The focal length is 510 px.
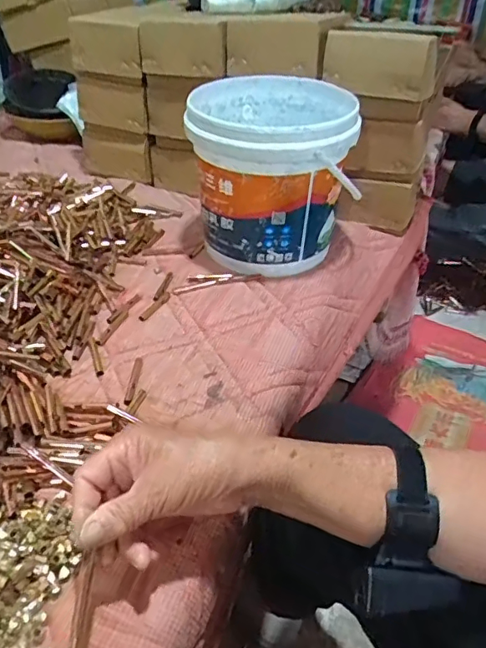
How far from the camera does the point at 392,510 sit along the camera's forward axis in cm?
35.5

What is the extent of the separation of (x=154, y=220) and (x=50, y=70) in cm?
53.3

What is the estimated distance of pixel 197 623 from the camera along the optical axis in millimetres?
361

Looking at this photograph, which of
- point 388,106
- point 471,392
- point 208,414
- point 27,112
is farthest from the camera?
point 471,392

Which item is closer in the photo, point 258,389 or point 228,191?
point 258,389

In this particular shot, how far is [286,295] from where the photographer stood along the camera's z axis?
63.9 cm

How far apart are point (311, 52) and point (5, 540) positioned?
0.64 meters

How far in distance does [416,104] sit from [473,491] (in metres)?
0.51

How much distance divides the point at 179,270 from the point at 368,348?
57.2cm

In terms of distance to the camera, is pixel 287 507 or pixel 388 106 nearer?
pixel 287 507

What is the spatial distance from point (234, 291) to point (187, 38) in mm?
367

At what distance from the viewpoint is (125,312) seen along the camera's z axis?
0.60 meters

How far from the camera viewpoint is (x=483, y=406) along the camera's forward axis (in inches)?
45.88

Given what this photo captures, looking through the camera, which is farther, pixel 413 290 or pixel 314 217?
pixel 413 290

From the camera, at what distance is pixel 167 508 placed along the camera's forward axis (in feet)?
1.08

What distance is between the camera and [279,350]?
1.815ft

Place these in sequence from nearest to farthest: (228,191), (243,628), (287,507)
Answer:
(287,507) → (228,191) → (243,628)

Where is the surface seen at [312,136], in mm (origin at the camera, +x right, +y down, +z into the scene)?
(74, -199, 544)

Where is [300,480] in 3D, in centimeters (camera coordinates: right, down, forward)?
(3.9, 10.7, 35.2)

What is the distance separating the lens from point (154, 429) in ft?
1.18

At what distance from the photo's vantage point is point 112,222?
0.72m

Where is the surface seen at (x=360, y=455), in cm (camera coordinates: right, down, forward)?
(8.5, 9.5, 37.2)
